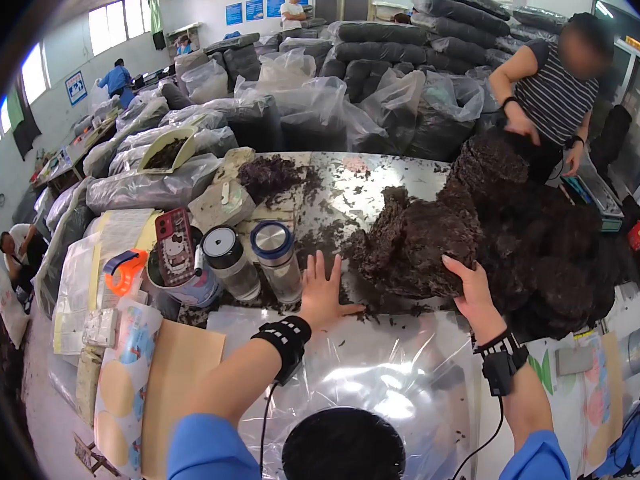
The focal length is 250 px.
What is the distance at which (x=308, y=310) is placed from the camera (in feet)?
1.412

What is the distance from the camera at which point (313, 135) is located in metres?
1.239

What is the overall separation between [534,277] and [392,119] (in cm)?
148.1

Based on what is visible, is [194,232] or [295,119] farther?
[295,119]

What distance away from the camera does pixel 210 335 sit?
0.442 meters

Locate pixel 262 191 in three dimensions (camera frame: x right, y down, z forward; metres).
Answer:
(-0.159, -0.131, 0.650)

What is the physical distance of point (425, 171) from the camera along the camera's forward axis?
2.516 ft

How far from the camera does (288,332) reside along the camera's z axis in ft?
1.129

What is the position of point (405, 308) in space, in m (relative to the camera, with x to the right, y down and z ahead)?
(0.186, 0.151, 0.500)

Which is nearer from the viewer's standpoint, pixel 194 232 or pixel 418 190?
pixel 194 232

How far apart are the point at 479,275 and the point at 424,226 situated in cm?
13.0

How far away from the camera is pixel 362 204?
0.671 m

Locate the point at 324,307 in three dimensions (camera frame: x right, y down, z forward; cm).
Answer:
(0.7, 12.2, 43.3)

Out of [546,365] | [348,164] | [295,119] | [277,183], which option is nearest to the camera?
[546,365]

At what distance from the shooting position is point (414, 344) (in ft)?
1.477

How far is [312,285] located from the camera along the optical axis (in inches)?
18.38

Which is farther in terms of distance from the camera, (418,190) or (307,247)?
(418,190)

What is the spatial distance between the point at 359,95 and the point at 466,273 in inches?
81.60

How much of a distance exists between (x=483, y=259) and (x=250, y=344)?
1.540 feet

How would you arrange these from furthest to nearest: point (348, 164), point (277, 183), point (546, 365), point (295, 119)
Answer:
point (295, 119) → point (348, 164) → point (277, 183) → point (546, 365)

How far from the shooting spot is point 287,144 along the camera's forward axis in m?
1.315

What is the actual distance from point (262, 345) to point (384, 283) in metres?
0.246

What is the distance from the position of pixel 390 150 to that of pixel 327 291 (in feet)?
4.799
